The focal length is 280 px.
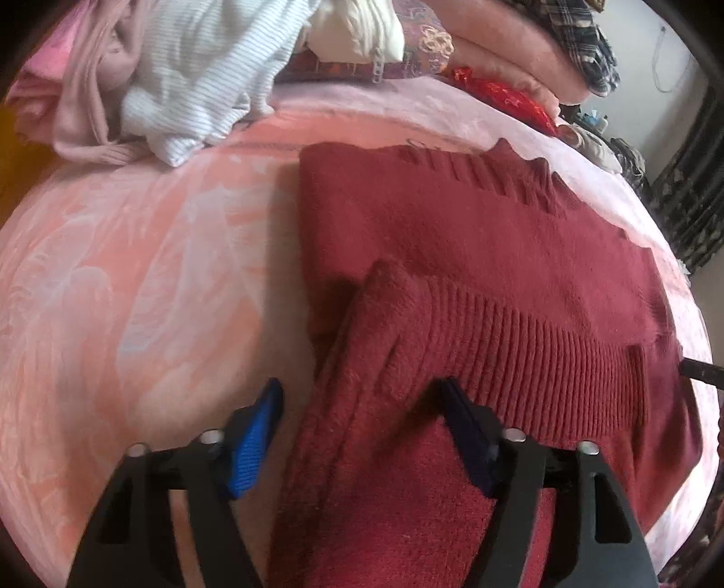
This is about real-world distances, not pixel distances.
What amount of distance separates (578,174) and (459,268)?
1.528 feet

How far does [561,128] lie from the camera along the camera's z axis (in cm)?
46.4

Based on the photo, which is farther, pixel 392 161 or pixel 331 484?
pixel 392 161

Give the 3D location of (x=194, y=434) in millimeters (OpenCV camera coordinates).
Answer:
(-81, 62, 106)

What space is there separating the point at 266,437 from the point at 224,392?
0.04 meters

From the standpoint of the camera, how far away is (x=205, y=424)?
4.33 inches

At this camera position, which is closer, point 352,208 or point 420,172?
point 352,208

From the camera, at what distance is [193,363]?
0.407ft

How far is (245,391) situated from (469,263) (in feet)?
0.47

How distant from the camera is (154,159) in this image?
0.21 metres

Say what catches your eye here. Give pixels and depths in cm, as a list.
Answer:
- pink blanket (135,281): 14.1 cm

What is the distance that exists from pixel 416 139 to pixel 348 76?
0.20 m

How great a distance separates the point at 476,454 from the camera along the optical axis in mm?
73

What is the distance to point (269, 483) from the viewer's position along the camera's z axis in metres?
0.10

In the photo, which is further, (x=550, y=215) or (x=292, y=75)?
(x=292, y=75)

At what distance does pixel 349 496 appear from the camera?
87 mm

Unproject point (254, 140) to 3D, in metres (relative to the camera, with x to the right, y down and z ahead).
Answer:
(-0.109, -0.169, 0.232)

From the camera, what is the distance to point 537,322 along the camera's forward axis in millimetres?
144
